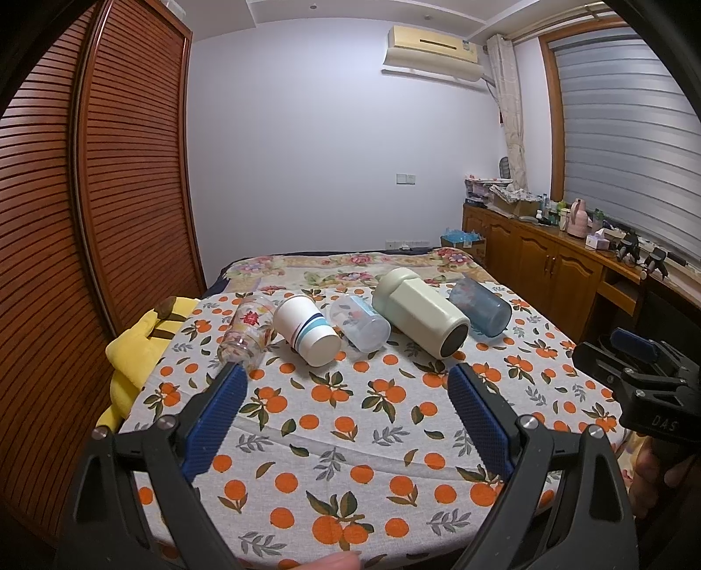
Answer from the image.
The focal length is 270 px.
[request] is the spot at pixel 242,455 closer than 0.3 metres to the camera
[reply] Yes
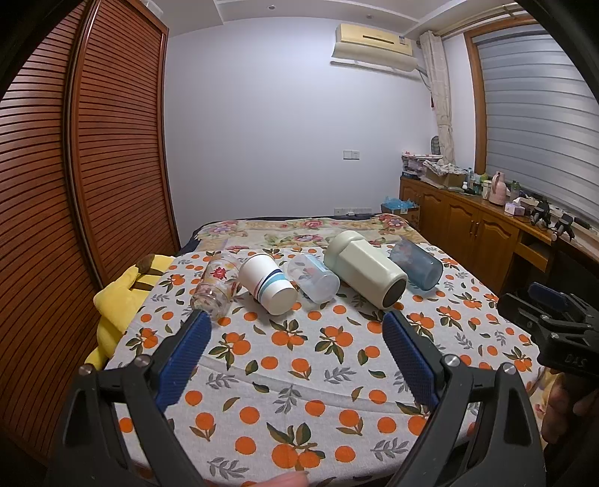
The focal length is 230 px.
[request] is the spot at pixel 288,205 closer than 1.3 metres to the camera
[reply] No
